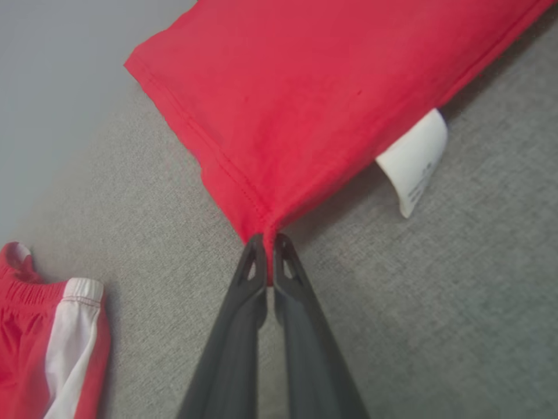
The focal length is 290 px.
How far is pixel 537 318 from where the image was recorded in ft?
0.281

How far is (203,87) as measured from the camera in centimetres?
18.8

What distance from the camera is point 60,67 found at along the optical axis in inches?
18.32

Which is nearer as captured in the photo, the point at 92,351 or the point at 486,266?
the point at 486,266

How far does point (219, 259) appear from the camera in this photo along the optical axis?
0.144 metres

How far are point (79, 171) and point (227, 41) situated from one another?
192 mm

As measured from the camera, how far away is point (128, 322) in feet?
0.518

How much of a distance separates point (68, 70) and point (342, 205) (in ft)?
1.871

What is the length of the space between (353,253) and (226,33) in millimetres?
179

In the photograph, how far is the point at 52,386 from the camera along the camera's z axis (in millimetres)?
136

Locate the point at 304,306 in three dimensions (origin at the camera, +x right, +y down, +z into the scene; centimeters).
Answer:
(0.6, 2.4, 6.8)

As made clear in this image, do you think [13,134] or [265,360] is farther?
[13,134]

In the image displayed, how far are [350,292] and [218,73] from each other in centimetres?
15.8

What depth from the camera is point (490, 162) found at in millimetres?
105

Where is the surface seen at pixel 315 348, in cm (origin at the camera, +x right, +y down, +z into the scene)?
(0.8, 2.9, 5.9)

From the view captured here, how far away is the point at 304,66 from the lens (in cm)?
15.0

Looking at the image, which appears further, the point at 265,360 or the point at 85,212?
the point at 85,212

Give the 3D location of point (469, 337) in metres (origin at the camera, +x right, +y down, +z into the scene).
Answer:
(0.063, 0.042, 0.091)

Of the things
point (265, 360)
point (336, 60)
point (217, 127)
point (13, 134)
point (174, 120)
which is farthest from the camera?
point (13, 134)

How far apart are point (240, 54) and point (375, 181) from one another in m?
0.124

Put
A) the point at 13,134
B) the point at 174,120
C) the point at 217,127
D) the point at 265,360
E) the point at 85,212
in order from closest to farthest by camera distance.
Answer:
the point at 265,360, the point at 217,127, the point at 174,120, the point at 85,212, the point at 13,134

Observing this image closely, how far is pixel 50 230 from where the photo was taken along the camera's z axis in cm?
25.5

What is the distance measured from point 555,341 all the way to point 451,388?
1.35 inches
